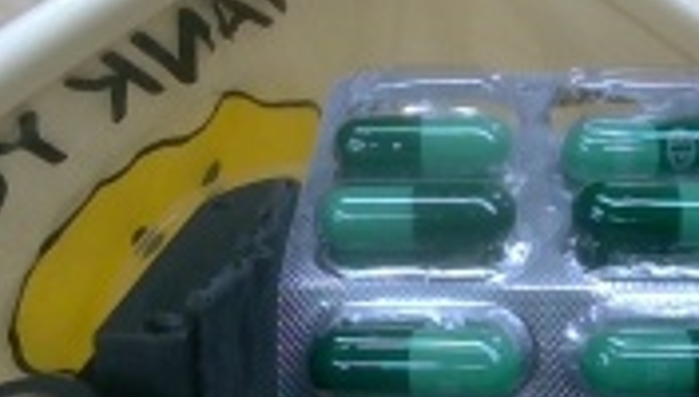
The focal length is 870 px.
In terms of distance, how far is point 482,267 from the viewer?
81 mm

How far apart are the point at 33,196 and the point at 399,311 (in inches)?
4.25

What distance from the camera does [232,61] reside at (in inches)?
7.10

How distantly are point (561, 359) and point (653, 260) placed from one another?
0.013m

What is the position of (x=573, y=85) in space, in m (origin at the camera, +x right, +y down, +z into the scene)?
(0.027, -0.014, 0.102)

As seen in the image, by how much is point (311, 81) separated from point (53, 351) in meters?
0.081

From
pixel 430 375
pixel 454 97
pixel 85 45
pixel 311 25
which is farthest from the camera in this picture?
pixel 311 25

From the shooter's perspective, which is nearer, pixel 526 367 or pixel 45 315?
pixel 526 367

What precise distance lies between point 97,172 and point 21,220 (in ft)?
0.053

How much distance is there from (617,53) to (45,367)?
13.9 cm

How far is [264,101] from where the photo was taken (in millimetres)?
193

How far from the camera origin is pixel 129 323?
2.84 inches

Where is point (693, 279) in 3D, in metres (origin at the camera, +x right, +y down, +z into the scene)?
(0.032, 0.008, 0.077)

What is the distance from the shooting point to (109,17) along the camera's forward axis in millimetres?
153

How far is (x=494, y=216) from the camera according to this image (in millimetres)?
82

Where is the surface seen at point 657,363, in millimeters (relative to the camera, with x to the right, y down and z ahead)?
(27, 15, 74)

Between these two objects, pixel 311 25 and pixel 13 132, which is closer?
pixel 13 132

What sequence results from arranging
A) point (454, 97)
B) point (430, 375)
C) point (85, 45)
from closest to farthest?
point (430, 375) → point (454, 97) → point (85, 45)

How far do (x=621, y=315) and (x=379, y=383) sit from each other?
0.075ft

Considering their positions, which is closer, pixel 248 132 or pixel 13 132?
pixel 13 132

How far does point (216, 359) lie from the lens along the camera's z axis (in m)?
0.074

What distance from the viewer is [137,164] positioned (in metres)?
0.181

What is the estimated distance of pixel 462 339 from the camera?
3.03 inches
